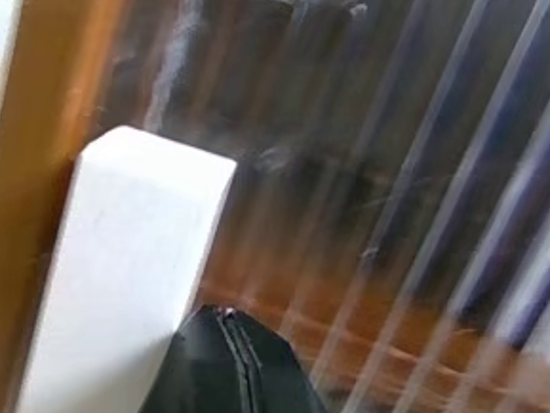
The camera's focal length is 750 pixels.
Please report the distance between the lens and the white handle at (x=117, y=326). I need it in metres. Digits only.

0.092

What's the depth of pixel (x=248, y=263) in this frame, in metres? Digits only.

0.109

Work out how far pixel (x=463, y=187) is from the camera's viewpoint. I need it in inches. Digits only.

4.1

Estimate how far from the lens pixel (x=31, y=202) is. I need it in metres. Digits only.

0.102

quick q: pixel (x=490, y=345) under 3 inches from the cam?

No

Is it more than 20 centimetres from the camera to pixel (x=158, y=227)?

No

